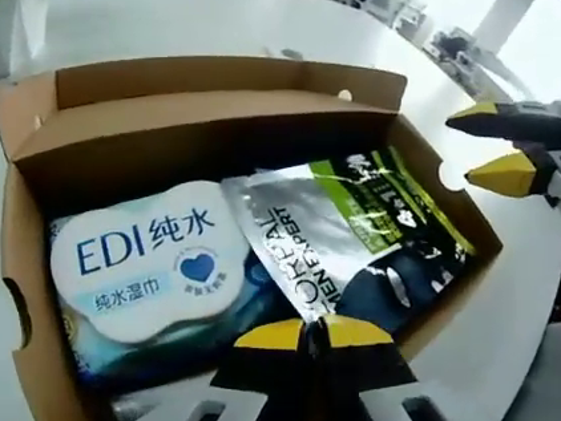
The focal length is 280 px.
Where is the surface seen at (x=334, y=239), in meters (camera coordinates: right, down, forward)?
(0.030, 0.016, 0.154)

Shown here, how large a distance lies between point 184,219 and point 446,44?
15.868 feet

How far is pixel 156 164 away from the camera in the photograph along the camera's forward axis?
149 mm

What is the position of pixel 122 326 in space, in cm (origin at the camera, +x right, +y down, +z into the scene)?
(-7.0, 5.1, 10.2)

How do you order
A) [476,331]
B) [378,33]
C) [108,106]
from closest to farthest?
[108,106]
[476,331]
[378,33]

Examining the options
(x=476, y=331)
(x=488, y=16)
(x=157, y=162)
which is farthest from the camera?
(x=488, y=16)

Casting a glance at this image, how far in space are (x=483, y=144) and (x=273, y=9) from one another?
0.605m

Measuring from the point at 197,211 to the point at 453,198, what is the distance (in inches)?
7.60

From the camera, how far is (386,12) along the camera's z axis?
2210 millimetres

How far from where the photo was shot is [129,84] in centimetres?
22.7

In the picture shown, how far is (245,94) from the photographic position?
258 mm

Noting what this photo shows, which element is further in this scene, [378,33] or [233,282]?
[378,33]

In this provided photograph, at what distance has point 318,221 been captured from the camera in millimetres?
160

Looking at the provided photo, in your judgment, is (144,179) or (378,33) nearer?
(144,179)

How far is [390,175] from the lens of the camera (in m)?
0.211

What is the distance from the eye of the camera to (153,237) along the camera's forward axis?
12.8 cm

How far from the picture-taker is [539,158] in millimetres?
124

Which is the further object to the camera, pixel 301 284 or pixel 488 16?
pixel 488 16

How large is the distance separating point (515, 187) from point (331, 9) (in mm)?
916

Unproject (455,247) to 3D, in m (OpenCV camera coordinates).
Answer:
(0.128, 0.029, 0.179)

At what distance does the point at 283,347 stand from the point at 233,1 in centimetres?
71.1

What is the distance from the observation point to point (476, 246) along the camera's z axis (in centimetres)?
18.5
